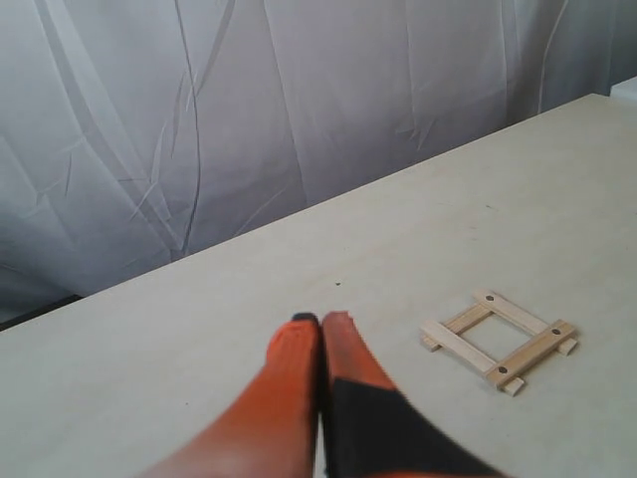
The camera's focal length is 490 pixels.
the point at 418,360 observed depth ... 499 mm
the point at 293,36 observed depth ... 770 mm
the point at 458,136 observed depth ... 1022 mm
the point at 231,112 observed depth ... 785 mm
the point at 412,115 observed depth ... 939 mm
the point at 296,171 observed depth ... 886 mm
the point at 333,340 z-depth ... 100 mm
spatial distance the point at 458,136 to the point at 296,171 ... 368 mm
